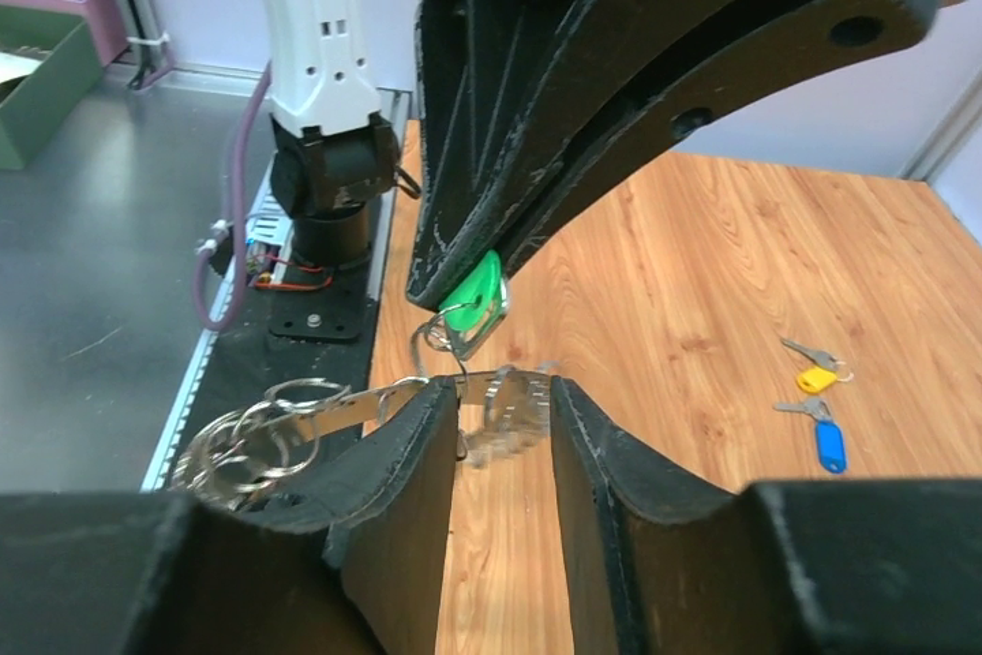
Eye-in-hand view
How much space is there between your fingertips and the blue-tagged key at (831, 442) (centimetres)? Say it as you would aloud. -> Forty-three centimetres
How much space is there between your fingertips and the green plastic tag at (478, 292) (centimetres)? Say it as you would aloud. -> Three centimetres
